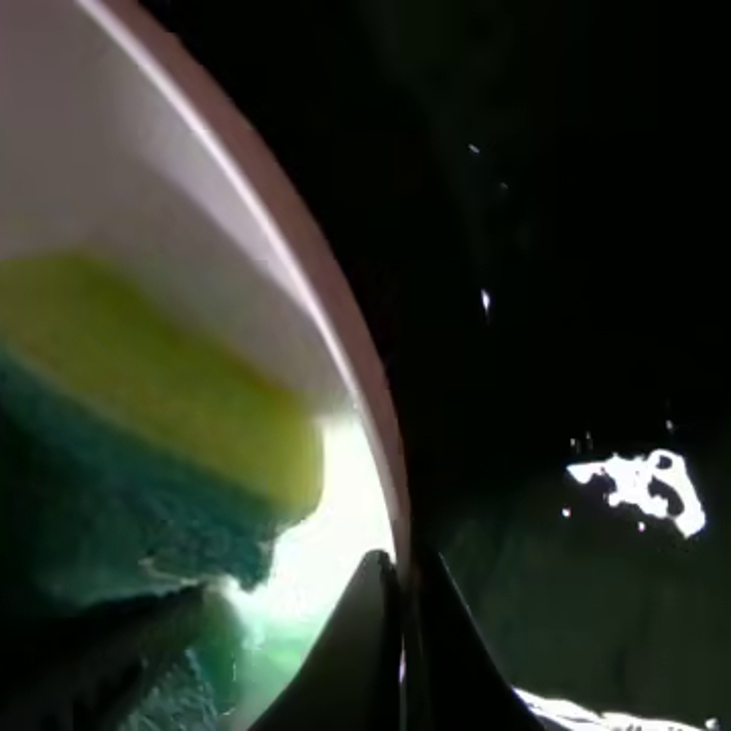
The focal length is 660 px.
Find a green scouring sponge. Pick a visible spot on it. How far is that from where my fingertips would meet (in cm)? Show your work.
Where the fingertips would meet: at (390, 604), depth ≈ 9.5 cm
Green scouring sponge: at (139, 449), depth ≈ 9.1 cm
Ahead = object depth - fingertip depth = 9.1 - 9.5 = -0.4 cm
Right of the fingertips ≈ -3.5 cm
Down from the fingertips ≈ -2.3 cm
Distance = √(ahead² + right² + down²) = √((-0.4)² + (-3.5)² + (-2.3)²) = 4.2 cm
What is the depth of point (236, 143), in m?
0.094
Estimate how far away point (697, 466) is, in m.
0.092
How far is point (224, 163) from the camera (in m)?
0.094
